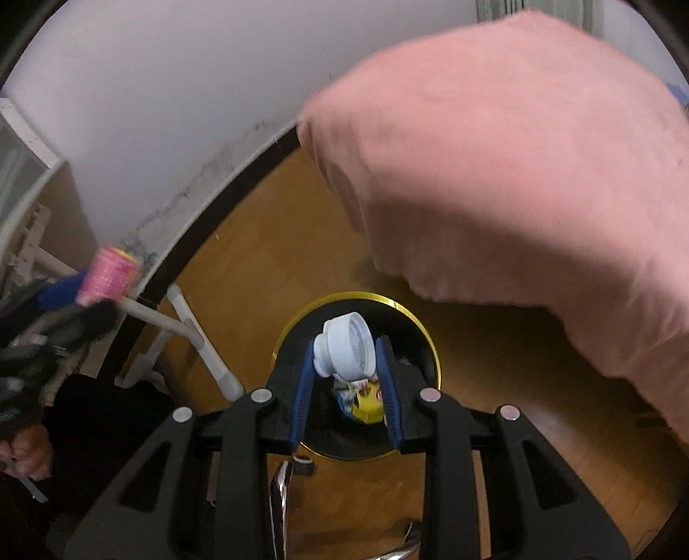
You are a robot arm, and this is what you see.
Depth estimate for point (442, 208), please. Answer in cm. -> About 25.6 cm
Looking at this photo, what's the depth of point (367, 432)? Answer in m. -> About 0.436 m
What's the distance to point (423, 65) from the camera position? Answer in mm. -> About 333 mm
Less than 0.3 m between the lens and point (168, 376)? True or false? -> False
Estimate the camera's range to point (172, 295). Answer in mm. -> About 832 mm
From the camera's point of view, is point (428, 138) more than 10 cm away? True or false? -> True
